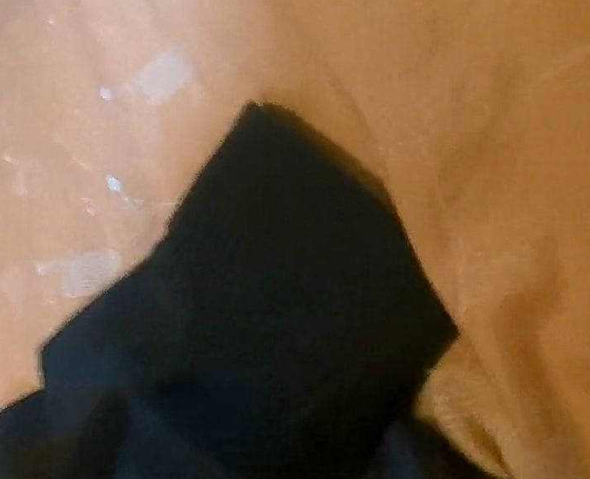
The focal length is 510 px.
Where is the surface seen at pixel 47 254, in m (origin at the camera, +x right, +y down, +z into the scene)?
(-0.130, 0.006, 0.251)

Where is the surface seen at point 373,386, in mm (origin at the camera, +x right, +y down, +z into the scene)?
(17, 31, 108)

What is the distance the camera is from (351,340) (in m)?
0.113

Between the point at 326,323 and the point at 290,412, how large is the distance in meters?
0.023

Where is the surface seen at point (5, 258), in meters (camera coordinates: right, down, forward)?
(-0.184, 0.009, 0.293)

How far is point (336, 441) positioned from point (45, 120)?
10.59 inches

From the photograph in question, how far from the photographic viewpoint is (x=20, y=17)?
37.8cm

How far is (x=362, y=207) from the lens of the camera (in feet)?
0.395

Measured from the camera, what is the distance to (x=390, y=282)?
11.2 centimetres

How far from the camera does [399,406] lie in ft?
0.355

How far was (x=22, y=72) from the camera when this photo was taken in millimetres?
344

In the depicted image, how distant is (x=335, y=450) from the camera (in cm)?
11.3

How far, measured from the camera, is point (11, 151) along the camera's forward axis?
0.326 meters

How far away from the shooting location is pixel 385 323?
11.0 centimetres
